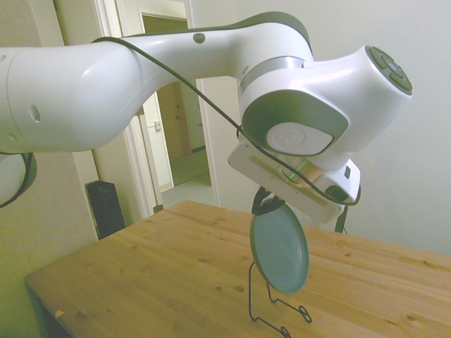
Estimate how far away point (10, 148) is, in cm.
28.7
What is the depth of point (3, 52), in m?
0.26
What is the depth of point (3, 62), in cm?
25.6
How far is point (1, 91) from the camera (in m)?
0.25
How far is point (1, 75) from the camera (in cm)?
25.1
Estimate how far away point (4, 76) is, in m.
0.25
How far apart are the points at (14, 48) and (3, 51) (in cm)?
1.1
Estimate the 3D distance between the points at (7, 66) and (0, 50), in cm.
3.1
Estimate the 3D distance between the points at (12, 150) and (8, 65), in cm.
8.8
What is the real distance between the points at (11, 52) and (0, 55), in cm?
1.0
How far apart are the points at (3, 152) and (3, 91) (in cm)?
7.9
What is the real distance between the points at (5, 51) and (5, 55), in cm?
0.9
